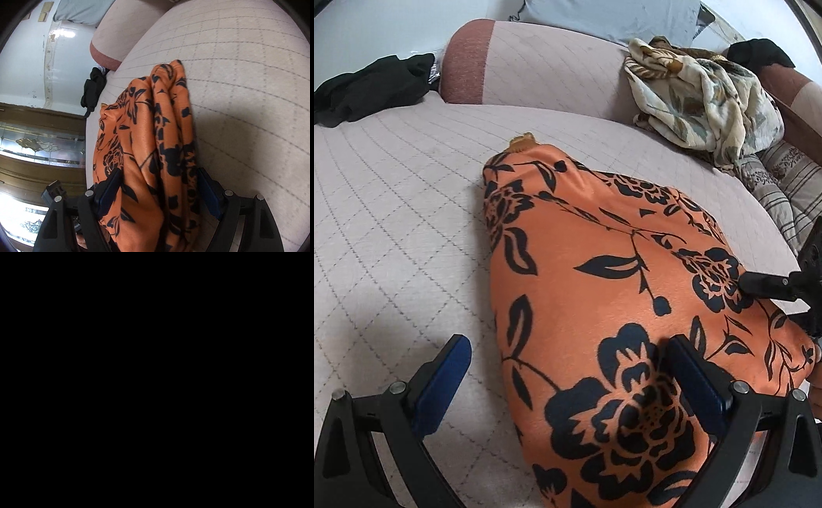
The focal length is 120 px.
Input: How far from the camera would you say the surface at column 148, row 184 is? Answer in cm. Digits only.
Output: 9.4
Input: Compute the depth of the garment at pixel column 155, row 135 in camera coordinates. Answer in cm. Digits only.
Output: 10.6
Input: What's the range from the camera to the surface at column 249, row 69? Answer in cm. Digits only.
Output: 6.2
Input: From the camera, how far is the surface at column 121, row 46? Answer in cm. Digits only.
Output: 38.9
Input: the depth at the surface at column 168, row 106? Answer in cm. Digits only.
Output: 10.9
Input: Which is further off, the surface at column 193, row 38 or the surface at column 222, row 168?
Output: surface at column 193, row 38
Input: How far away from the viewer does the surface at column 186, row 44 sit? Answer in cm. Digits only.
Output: 12.7
